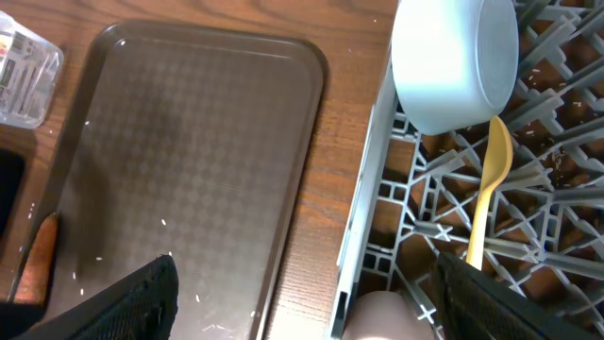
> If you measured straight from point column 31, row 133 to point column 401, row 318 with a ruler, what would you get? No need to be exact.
48 cm
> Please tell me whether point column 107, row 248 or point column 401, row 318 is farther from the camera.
Point column 107, row 248
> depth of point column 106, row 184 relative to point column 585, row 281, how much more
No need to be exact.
11 cm
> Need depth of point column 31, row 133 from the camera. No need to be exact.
39 cm
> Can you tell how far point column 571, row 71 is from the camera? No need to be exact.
27 cm
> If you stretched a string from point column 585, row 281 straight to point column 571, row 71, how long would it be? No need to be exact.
18 cm
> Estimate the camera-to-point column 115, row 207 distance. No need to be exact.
35 cm
